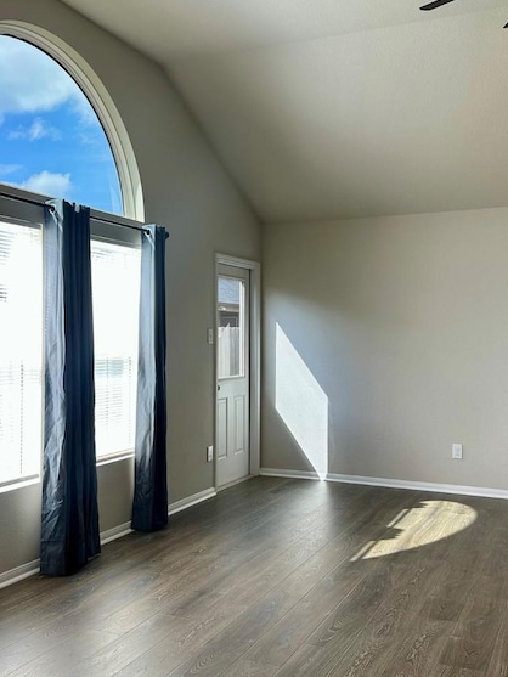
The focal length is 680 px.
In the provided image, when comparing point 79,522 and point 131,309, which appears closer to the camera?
point 79,522

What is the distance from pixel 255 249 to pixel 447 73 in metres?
2.59

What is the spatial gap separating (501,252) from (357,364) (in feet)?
5.31

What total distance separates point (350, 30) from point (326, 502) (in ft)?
11.8

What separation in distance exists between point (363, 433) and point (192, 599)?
3144mm

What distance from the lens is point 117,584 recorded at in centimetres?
376

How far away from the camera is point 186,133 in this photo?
17.9 ft

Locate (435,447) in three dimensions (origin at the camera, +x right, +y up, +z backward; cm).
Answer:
(164, -98, -606)

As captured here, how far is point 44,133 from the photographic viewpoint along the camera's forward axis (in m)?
4.10

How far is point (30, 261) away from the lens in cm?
394

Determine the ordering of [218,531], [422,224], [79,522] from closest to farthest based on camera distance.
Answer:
1. [79,522]
2. [218,531]
3. [422,224]

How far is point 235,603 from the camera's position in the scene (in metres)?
3.49

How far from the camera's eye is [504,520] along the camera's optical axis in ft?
16.6

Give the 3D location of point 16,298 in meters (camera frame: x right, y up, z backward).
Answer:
(-1.34, 0.23, -3.87)

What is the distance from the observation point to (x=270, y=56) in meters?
4.82

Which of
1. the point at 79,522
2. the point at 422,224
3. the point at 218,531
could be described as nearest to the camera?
the point at 79,522

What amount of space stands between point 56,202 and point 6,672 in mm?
2432

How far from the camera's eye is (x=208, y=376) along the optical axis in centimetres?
576

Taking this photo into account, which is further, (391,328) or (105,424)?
(391,328)

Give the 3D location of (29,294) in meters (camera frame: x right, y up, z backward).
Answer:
(-1.29, 0.25, -3.95)

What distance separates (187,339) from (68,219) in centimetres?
174

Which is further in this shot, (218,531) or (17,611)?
(218,531)

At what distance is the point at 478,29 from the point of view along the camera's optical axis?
14.0 feet
